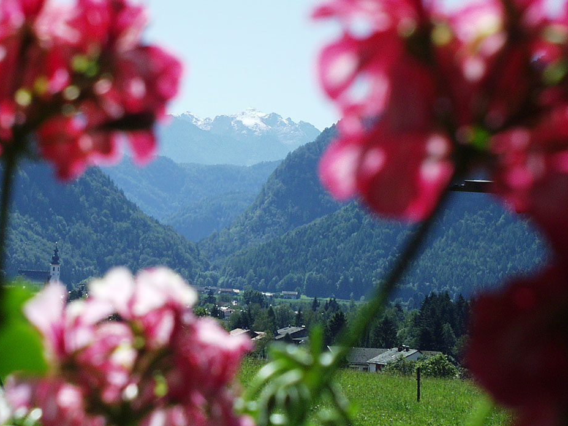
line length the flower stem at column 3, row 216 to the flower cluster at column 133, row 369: 7.6 cm
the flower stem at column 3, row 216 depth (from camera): 39.5 cm
